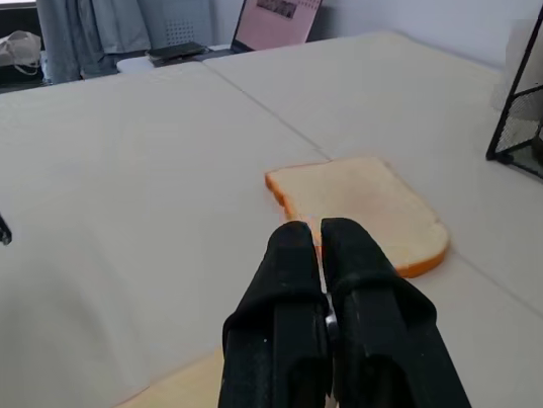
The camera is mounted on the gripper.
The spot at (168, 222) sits 31 cm from the camera.
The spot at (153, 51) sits 108 cm from the camera.
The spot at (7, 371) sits 21 cm from the camera.
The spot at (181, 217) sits 31 cm from the camera.
